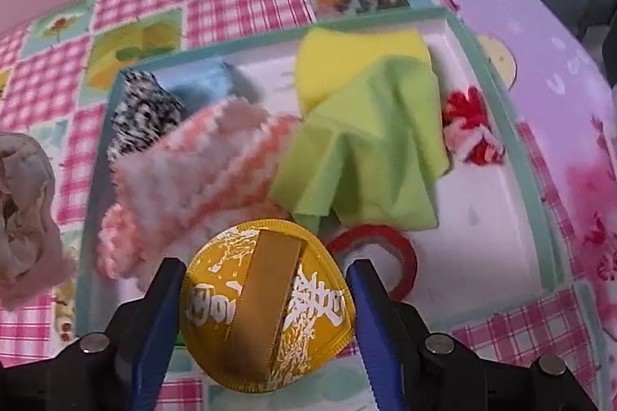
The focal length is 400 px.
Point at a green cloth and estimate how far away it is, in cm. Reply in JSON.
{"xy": [368, 155], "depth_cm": 20.5}
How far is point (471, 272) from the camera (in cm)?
20.8
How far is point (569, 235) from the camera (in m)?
0.202
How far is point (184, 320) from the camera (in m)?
0.106
